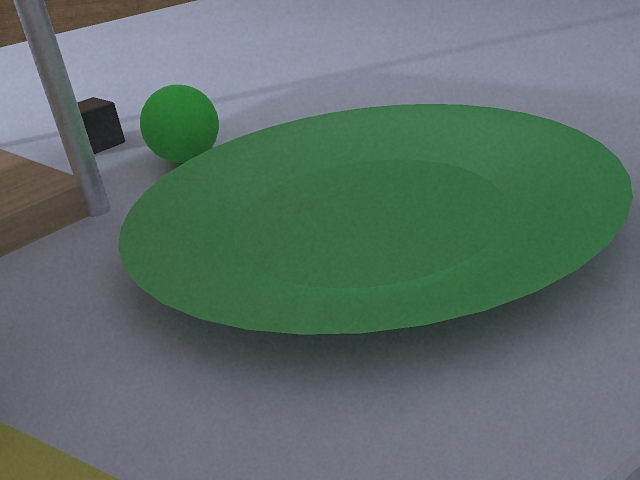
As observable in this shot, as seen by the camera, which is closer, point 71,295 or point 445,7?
point 71,295

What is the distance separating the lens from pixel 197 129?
328mm

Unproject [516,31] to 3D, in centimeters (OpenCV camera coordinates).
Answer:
(14.6, -15.5, 49.5)

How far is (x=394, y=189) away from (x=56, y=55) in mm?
149

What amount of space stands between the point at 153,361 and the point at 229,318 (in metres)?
0.033

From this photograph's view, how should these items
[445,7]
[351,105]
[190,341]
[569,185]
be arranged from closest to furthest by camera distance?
1. [190,341]
2. [569,185]
3. [351,105]
4. [445,7]

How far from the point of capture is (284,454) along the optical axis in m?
0.162

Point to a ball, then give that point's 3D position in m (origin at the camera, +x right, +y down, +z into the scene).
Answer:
(179,123), at (-0.068, -0.057, 0.324)

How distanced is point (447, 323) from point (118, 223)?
162 mm

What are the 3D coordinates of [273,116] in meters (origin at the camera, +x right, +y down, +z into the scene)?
(-0.028, -0.074, 0.398)

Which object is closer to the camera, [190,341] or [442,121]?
[190,341]

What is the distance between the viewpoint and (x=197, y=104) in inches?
12.93

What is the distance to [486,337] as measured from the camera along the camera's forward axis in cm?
19.0

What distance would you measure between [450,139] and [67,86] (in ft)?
0.547

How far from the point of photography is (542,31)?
485mm

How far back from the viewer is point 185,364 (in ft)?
0.652

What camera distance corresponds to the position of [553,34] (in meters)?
0.473

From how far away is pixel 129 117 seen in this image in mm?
439
